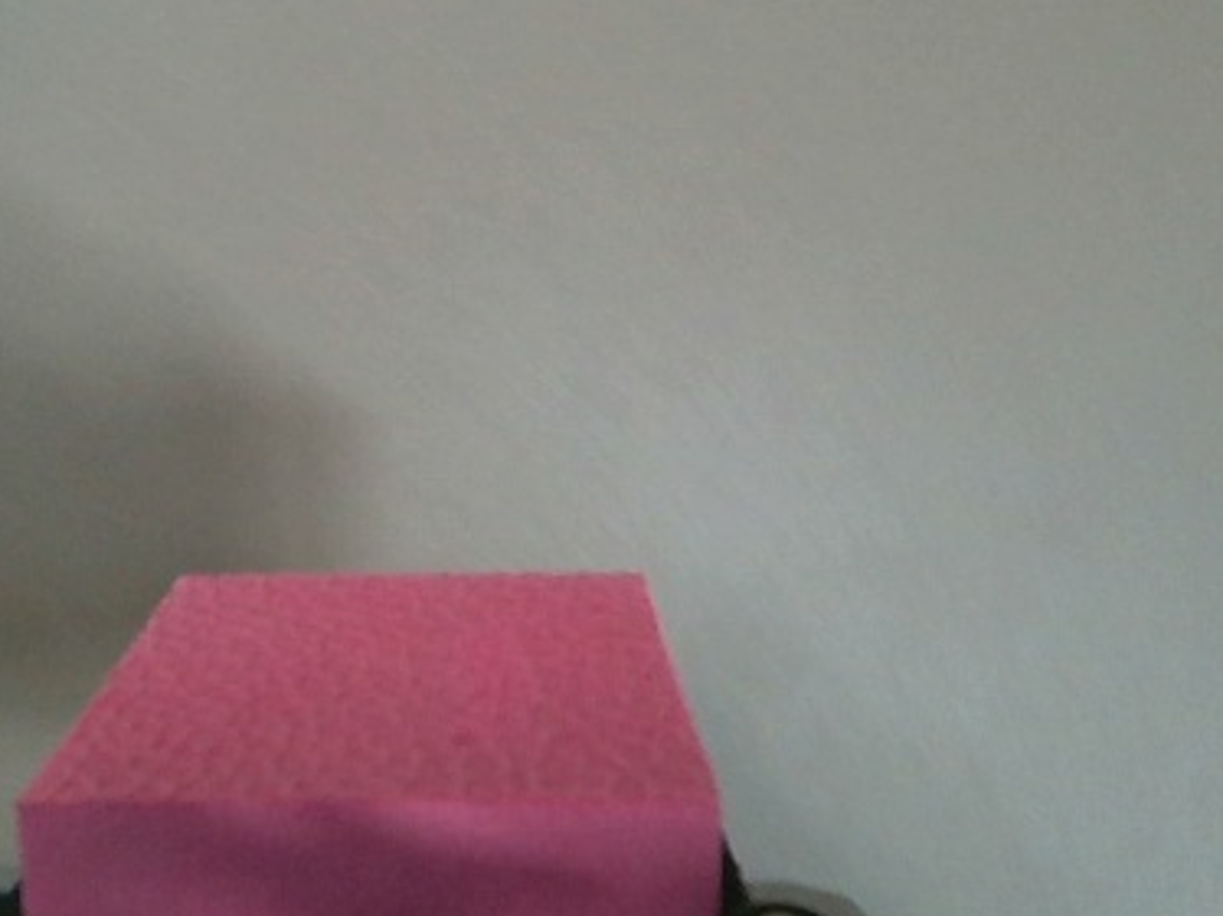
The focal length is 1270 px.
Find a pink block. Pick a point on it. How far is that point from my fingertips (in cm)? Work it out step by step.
Where the fingertips would meet: pixel (404, 850), depth ~ 16.4 cm
Pink block: pixel (377, 832), depth ~ 11.1 cm
Forward = object depth - fingertip depth = 11.1 - 16.4 = -5.3 cm
Right of the fingertips ~ 0.1 cm
Down from the fingertips ~ -2.2 cm
Distance = sqrt(forward**2 + right**2 + down**2) = sqrt((-5.3)**2 + 0.1**2 + (-2.2)**2) = 5.7 cm
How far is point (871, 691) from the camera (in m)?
0.262
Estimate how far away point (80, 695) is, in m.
0.229
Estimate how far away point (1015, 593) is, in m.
0.266
